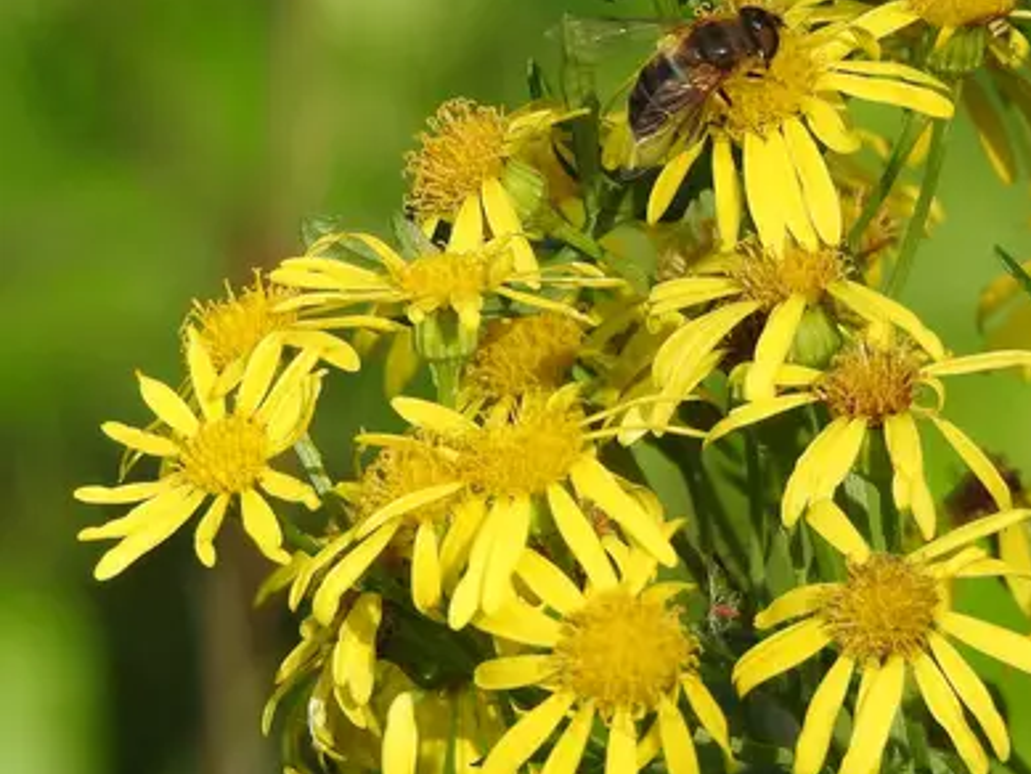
Question: The ragwort flower at (x=494, y=502) — real length?
a. 3 centimeters
b. 2 centimeters
Answer: b

Question: What's the camera depth reading for the ragwort flower at (x=494, y=502)?
a. 23 centimeters
b. 47 centimeters
Answer: a

